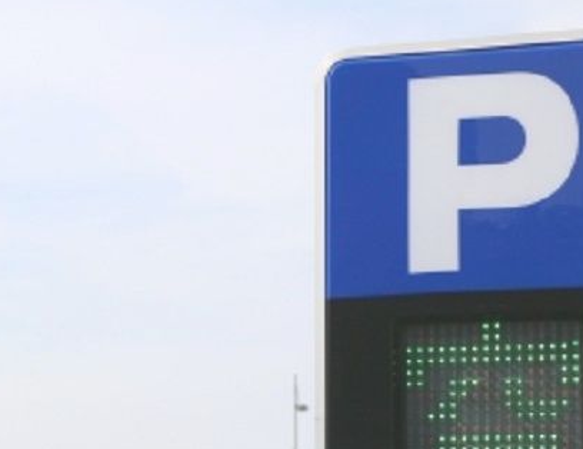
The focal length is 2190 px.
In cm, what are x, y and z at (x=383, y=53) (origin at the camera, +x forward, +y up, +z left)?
(576, 45, -24)

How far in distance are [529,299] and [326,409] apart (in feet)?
1.91

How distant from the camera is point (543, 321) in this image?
5.47m

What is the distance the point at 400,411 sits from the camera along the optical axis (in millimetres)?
5503

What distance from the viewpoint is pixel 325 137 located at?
5765 millimetres

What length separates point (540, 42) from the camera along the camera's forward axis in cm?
562

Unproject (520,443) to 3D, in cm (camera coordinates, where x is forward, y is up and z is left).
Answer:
(537, -54, -56)

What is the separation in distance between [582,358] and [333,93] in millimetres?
986

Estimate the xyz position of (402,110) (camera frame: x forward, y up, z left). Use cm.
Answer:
(569, 29, -29)

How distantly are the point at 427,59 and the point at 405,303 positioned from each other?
0.64 meters

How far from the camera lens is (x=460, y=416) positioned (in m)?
5.45

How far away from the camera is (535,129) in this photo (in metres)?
5.58

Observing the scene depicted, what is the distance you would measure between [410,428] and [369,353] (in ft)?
0.73

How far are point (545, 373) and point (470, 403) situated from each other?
199 millimetres

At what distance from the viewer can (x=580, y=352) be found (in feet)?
17.8

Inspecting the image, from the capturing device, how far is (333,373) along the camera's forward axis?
5588 mm

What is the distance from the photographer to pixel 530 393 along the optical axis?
5.40m

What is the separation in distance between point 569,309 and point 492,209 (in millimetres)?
322
